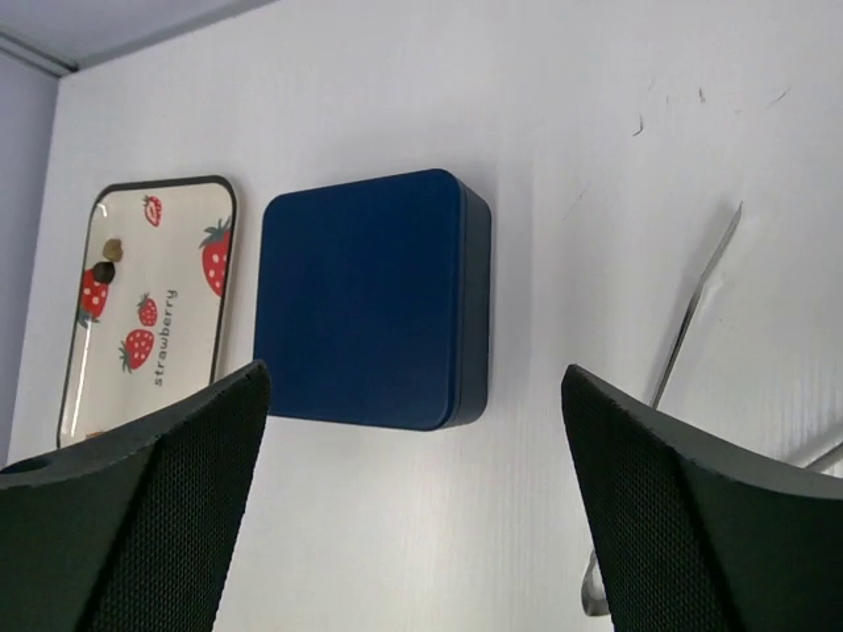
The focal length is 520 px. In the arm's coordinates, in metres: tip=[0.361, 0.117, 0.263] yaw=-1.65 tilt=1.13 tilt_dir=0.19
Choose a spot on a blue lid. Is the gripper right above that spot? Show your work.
Blue lid: at (361, 257)
Where the gripper would land: (585, 399)
Gap right in the image ≈ -0.141 m
Gap up in the image ≈ 0.101 m
Image right, in the arm's axes = (cos(yaw), sin(yaw)) = (cos(-1.65), sin(-1.65)) = (-0.079, -0.997)
Image up, in the arm's axes = (-sin(yaw), cos(yaw)) = (0.997, -0.079)
Move = gap right × image right + gap up × image up = -0.141 × (-0.079, -0.997) + 0.101 × (0.997, -0.079) = (0.112, 0.133) m
Goal = tip + move = (0.361, 0.117) + (0.112, 0.133) = (0.473, 0.250) m
Distance to move = √(0.112² + 0.133²) = 0.174 m
Lined up (within 0.02 m)? 0.174 ≥ 0.02, so no
